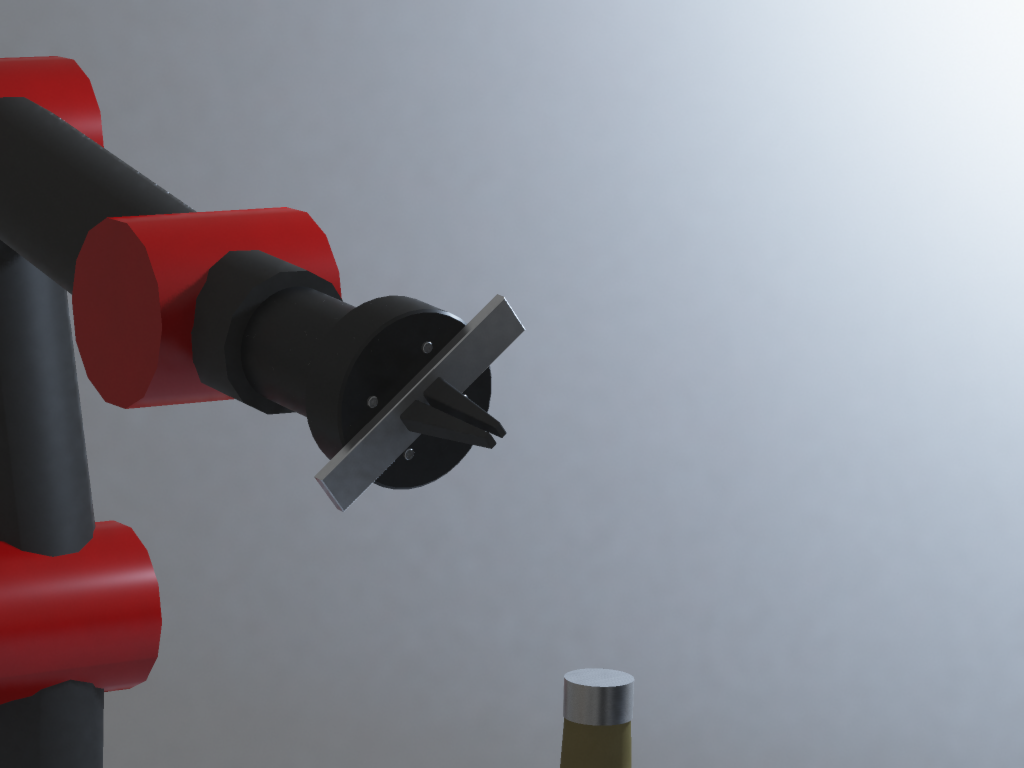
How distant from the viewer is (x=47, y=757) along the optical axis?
1.968m

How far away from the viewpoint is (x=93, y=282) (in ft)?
5.865

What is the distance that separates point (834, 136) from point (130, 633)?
50.5cm

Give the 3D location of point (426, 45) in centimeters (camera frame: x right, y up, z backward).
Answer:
(-5.0, 19.9, -229.1)

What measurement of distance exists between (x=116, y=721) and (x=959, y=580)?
1.922ft

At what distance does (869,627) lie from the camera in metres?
2.216

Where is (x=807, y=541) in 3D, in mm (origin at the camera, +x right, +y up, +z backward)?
(169, -90, -2226)

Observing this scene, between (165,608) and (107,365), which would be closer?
(107,365)

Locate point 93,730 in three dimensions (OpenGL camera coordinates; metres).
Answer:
(-0.213, -0.177, -1.983)

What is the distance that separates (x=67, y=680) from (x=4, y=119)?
0.284m

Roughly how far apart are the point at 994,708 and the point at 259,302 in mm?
637

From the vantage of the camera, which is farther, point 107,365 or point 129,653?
point 129,653

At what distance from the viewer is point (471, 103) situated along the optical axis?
2.283 meters

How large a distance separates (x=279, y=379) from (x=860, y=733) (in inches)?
25.17

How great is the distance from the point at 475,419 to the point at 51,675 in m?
0.413

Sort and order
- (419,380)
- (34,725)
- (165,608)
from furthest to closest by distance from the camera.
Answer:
(165,608)
(34,725)
(419,380)

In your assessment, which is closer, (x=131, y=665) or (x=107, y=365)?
(x=107, y=365)

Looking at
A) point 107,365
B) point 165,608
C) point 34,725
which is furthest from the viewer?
point 165,608

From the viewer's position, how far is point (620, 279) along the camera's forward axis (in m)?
2.256

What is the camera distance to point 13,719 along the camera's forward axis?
6.444 ft

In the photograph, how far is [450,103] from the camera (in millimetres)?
2290

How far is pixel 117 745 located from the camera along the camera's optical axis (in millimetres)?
2471

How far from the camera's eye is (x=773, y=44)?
2189 mm
